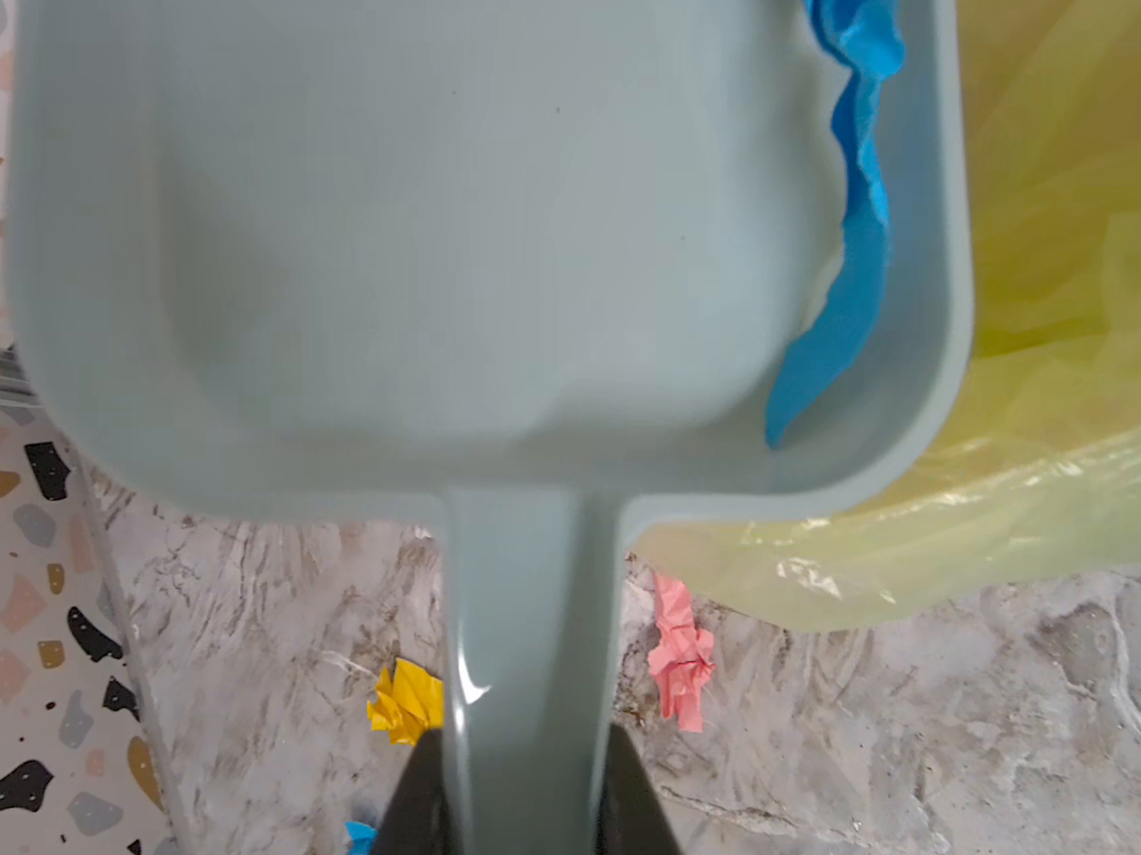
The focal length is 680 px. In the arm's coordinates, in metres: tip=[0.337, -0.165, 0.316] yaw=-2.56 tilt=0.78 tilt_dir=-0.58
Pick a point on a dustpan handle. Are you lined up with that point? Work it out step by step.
Dustpan handle: pixel (517, 729)
Where the gripper would land if lowered straight down: (508, 781)
Error right in the picture ≈ 0.007 m
Error up in the picture ≈ 0.010 m
Picture right, in the arm's axes = (cos(yaw), sin(yaw)) = (cos(-2.56), sin(-2.56)) = (-0.836, -0.549)
Picture up, in the arm's axes = (-sin(yaw), cos(yaw)) = (0.549, -0.836)
Move = error right · picture right + error up · picture up = 0.007 · (-0.836, -0.549) + 0.010 · (0.549, -0.836) = (0.000, -0.012) m
New position = tip + move = (0.337, -0.165) + (0.000, -0.012) = (0.337, -0.177) m
Length of the move = √(0.000² + (-0.012)²) = 0.012 m
Lined up (within 0.02 m)? 0.012 < 0.02, so yes
